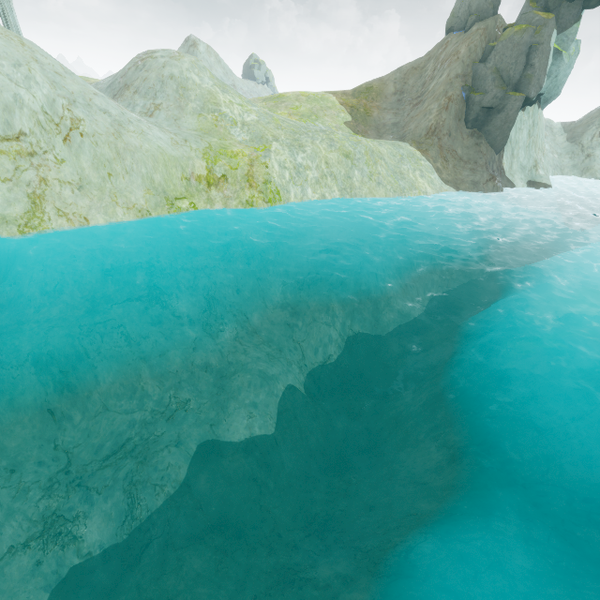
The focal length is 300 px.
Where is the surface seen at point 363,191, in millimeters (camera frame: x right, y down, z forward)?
(4944, -8459, 23438)

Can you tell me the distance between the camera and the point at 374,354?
62.6ft

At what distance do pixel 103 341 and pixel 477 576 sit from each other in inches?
536

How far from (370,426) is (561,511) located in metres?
8.65

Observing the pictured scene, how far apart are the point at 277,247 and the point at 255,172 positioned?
528cm

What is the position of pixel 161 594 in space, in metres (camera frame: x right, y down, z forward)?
(-4.08, 8.69, 8.84)

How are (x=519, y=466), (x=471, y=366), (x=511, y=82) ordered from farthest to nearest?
(x=511, y=82), (x=471, y=366), (x=519, y=466)

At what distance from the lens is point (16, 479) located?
995 cm

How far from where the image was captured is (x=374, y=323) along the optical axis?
19.6 meters

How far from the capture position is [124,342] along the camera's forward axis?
12.5 m

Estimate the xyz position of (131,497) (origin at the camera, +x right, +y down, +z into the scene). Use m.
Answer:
(-5.75, 6.74, 10.25)

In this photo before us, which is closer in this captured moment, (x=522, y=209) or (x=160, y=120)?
(x=160, y=120)

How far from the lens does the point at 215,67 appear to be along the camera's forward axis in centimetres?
5903

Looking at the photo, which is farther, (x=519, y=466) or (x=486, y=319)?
(x=486, y=319)

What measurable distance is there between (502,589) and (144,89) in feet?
95.8

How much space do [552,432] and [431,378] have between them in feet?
18.3

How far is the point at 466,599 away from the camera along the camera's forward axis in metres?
5.98

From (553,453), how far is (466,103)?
112ft

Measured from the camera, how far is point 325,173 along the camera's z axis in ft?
73.3

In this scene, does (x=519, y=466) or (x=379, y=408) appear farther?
(x=379, y=408)

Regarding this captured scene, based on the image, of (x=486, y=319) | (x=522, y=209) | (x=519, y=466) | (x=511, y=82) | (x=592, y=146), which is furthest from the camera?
(x=592, y=146)

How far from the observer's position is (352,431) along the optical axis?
52.5 feet

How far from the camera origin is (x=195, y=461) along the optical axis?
11.3 m
